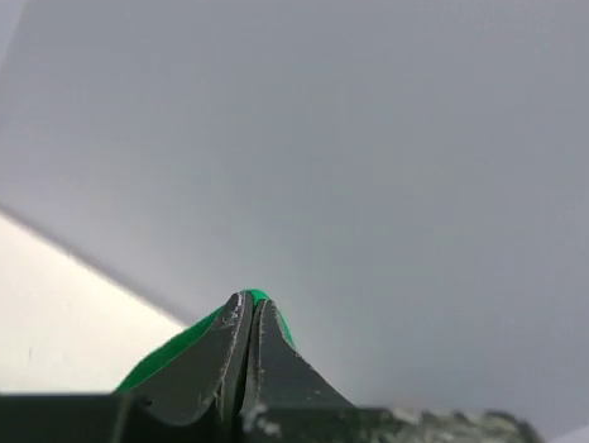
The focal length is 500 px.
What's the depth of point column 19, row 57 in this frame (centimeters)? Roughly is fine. 62 cm.
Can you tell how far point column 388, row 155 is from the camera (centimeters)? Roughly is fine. 67 cm.
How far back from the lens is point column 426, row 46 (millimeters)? 587 mm.
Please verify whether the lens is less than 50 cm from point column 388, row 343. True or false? False.
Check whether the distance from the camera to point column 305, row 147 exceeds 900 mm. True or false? False.
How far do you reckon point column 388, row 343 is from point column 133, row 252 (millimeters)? 470 mm.
